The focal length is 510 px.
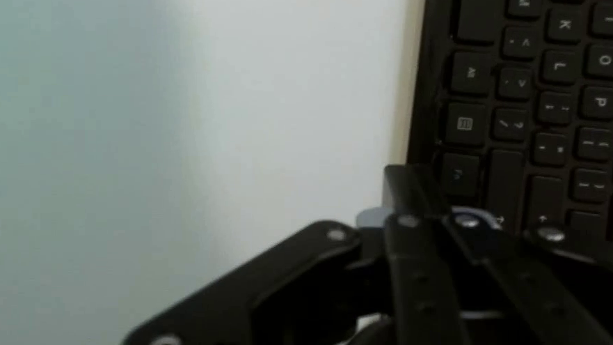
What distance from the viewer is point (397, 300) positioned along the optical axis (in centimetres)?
9.2

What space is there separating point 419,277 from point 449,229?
0.032m

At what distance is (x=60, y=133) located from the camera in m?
0.255

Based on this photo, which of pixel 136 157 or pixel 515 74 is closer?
pixel 515 74

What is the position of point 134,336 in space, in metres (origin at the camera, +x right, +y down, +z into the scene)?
(-0.030, 0.028, 0.090)

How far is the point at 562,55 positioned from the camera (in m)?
0.230

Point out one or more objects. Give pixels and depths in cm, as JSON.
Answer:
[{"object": "keyboard", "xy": [565, 69], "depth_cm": 23.0}]

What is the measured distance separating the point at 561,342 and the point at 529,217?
0.546 feet

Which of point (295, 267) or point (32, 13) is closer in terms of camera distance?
point (295, 267)

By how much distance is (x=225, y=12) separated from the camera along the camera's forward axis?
0.821 feet

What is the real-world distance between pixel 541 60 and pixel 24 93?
25.0 centimetres

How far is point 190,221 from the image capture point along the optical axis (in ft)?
0.840

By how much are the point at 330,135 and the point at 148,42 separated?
0.332ft

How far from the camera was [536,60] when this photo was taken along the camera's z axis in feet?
0.768

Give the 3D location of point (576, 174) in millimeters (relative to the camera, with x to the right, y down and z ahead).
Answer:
(123, 1, 232)

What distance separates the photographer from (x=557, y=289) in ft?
0.311

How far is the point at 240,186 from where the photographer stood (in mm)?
255

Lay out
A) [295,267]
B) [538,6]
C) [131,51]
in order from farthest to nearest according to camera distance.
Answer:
[131,51]
[538,6]
[295,267]
